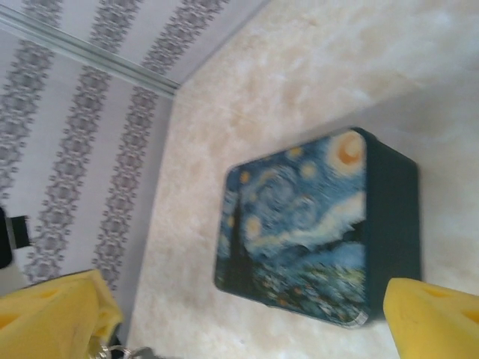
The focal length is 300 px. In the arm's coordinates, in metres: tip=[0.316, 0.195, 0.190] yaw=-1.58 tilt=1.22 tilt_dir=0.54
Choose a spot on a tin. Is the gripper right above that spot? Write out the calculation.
Tin: at (314, 239)
Where the gripper would land: (474, 311)
Offset right in the image ~ -0.055 m
Offset up in the image ~ 0.047 m
Image right, in the arm's axes = (cos(yaw), sin(yaw)) = (cos(-1.58), sin(-1.58)) = (-0.009, -1.000)
Image up, in the arm's axes = (-sin(yaw), cos(yaw)) = (1.000, -0.009)
Move = offset right * image right + offset up * image up = -0.055 * (-0.009, -1.000) + 0.047 * (1.000, -0.009) = (0.047, 0.055) m
New position = tip + move = (0.316, 0.195) + (0.047, 0.055) = (0.363, 0.250) m
Distance to move = sqrt(0.047**2 + 0.055**2) = 0.072 m
Lined up (within 0.02 m)? 0.072 >= 0.02, so no
